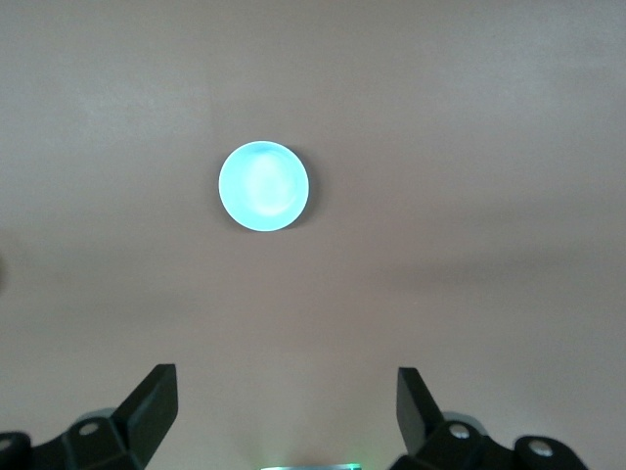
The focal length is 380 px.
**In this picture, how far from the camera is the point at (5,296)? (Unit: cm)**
~59.1 centimetres

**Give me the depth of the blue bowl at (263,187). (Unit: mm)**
~545 millimetres

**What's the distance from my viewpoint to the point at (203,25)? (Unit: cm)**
~49.2 centimetres

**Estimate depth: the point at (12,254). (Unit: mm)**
~573 millimetres

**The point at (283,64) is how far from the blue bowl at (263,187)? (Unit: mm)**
~168 millimetres

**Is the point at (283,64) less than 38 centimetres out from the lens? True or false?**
false

